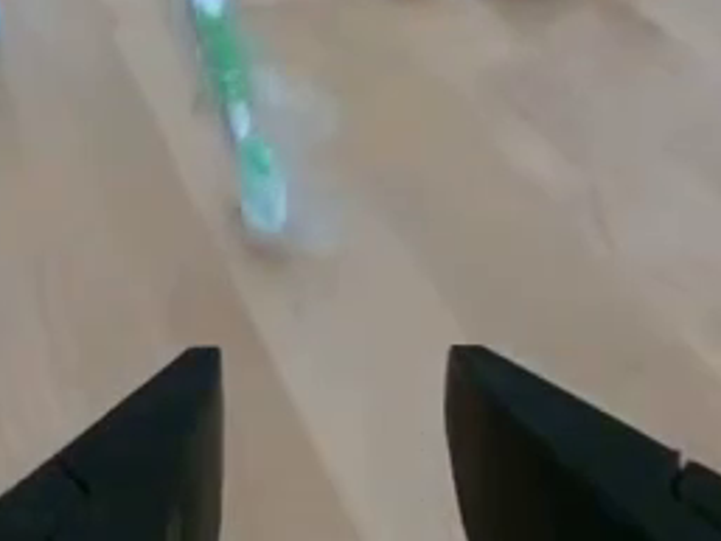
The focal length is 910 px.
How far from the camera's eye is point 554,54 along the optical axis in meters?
0.322

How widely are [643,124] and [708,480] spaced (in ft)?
0.775

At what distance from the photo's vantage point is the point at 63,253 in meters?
0.232

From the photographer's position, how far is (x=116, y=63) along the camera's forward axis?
11.80 inches

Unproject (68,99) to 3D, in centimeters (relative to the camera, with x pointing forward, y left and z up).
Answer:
(28.1, 9.5, 5.5)

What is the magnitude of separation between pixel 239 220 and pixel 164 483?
18.1 cm

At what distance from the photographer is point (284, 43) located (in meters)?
0.316

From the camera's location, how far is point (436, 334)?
0.223 m

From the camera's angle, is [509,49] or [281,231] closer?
[281,231]

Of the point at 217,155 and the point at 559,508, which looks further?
the point at 217,155

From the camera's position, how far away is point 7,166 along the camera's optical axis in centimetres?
25.4

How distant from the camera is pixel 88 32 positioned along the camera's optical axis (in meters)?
0.312

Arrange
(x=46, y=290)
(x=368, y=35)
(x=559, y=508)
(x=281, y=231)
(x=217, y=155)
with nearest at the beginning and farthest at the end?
(x=559, y=508)
(x=46, y=290)
(x=281, y=231)
(x=217, y=155)
(x=368, y=35)

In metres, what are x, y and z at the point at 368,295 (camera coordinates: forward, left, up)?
(0.231, -0.001, -0.006)

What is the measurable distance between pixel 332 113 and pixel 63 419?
0.446 ft

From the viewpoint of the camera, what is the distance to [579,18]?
0.344 m

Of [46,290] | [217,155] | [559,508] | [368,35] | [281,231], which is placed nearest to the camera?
[559,508]

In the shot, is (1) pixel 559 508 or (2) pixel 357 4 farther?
(2) pixel 357 4

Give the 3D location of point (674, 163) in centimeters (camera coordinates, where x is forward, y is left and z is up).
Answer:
(28.1, -9.2, 3.2)

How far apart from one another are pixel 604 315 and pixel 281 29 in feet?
0.522

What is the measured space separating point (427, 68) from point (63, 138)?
12.5cm

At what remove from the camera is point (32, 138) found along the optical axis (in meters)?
0.265

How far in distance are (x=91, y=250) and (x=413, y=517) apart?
0.108m
